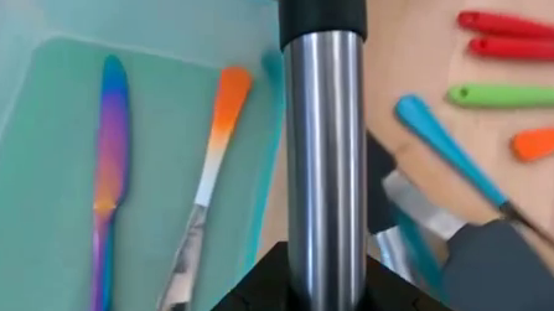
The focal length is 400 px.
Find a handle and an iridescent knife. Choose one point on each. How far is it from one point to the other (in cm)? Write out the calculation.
Handle: pixel (418, 118), depth ≈ 28.7 cm
Iridescent knife: pixel (114, 104), depth ≈ 26.8 cm
Difference in the image plane ≈ 20.9 cm
Depth difference = 28.7 - 26.8 = 1.9 cm
Straight-line distance = √(difference in the image plane² + depth difference²) = √(20.9² + 1.9²) = 21.0 cm
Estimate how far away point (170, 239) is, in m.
0.253
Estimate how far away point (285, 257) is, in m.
0.094
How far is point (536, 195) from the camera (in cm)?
28.6
